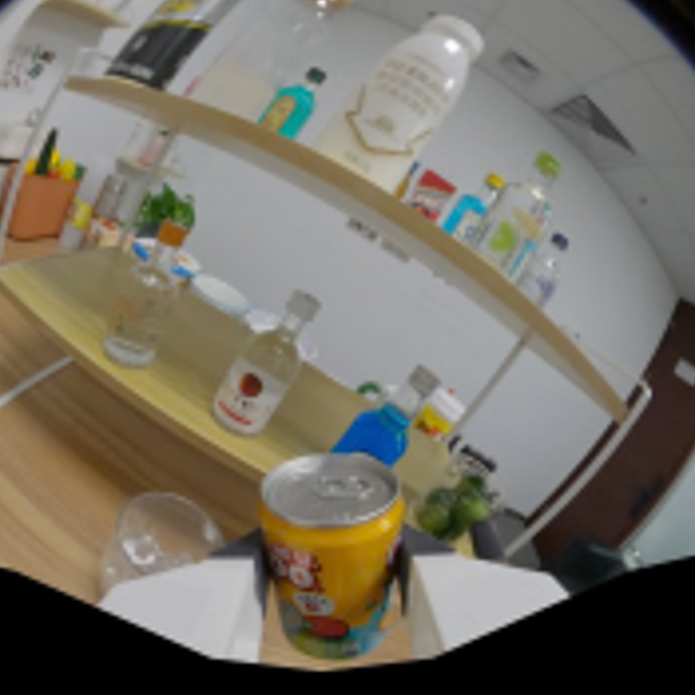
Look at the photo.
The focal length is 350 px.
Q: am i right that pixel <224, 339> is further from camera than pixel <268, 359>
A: yes
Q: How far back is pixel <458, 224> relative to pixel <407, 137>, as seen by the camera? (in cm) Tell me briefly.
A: Pixel <458, 224> is 11.2 cm farther back.
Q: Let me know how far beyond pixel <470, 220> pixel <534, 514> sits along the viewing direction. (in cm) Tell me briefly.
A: The gap is 219.8 cm.
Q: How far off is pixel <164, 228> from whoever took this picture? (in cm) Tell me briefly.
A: I'd say 17.9 cm.
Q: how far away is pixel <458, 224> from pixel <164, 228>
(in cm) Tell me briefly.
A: Estimated: 22.2 cm.
